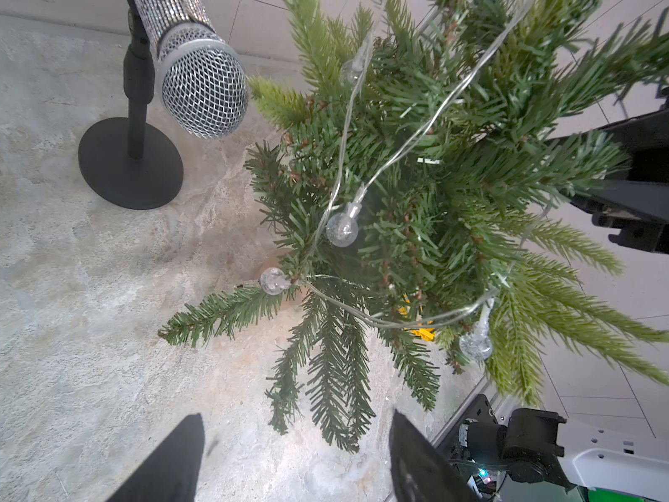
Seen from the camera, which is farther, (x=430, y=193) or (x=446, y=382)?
(x=446, y=382)

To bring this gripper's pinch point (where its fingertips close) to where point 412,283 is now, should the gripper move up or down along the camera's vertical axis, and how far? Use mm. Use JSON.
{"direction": "up", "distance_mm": 36}

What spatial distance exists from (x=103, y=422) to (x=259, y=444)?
0.543 feet

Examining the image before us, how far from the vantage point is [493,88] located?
165mm

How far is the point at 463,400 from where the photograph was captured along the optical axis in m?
0.567

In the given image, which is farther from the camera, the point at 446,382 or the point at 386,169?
the point at 446,382

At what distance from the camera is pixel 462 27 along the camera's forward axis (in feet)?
0.553

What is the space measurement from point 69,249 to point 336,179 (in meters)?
0.294

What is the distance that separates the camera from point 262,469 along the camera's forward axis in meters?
0.310

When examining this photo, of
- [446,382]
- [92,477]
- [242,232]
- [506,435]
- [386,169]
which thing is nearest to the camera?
[386,169]

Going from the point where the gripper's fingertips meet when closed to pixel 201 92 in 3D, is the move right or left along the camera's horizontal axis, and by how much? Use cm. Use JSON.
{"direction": "left", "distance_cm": 6.0}

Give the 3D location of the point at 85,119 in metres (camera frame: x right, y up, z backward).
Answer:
(-0.302, 0.149, -0.309)

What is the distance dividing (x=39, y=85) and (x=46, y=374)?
306 millimetres

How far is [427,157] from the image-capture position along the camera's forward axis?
17.0 centimetres

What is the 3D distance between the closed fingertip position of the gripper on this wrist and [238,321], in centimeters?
10.9

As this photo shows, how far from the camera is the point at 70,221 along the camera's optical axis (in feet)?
0.880

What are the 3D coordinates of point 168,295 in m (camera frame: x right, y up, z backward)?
(-0.195, -0.049, -0.305)

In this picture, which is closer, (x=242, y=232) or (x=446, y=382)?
(x=242, y=232)

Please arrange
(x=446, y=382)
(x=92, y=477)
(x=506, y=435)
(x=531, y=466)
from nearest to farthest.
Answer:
(x=92, y=477), (x=531, y=466), (x=506, y=435), (x=446, y=382)

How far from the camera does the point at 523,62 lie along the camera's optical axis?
0.161 meters

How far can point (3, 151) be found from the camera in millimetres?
251

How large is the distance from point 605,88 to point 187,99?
0.214 m

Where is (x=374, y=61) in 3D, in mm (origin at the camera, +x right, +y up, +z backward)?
(22, 105, -175)

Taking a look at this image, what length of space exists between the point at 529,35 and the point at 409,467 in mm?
192

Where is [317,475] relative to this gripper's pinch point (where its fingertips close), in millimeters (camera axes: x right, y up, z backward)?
(-10, -213, -254)

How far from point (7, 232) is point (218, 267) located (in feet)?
0.675

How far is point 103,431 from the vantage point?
0.234 m
